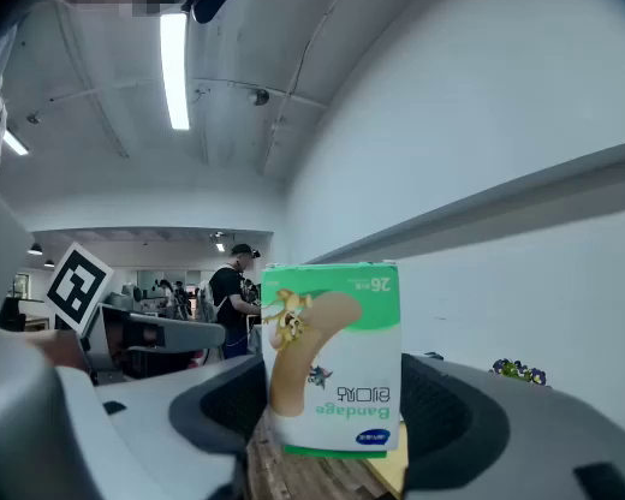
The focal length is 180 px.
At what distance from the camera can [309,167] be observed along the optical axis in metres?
2.05

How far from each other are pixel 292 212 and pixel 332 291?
2616mm

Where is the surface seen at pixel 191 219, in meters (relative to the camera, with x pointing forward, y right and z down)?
(2.521, -1.824, -0.486)

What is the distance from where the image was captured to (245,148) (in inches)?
101.75

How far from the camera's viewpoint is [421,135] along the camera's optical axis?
68.6cm

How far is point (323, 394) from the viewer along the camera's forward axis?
0.226 feet

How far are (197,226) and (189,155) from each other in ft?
4.15

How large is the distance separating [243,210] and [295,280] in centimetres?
303.2

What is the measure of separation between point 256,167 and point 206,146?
90.7cm

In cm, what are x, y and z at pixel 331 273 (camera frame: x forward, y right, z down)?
(8.5, 0.9, 1.1)

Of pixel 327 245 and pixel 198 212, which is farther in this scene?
pixel 198 212

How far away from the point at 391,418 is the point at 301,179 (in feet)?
8.13

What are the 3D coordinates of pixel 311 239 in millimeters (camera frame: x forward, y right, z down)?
(1884, -7, -107)

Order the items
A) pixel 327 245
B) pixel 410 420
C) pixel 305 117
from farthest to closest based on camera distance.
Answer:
pixel 305 117 → pixel 327 245 → pixel 410 420

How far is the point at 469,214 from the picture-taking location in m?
0.62

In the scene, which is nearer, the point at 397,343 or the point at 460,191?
the point at 397,343

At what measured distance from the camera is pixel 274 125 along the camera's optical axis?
1.91 metres

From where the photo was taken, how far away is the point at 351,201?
1.23 m

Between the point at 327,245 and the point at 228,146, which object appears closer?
the point at 327,245

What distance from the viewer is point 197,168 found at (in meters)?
2.67

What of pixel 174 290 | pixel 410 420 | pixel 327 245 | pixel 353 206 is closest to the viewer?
pixel 410 420

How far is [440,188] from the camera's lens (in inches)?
24.26

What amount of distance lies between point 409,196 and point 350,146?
0.73 meters
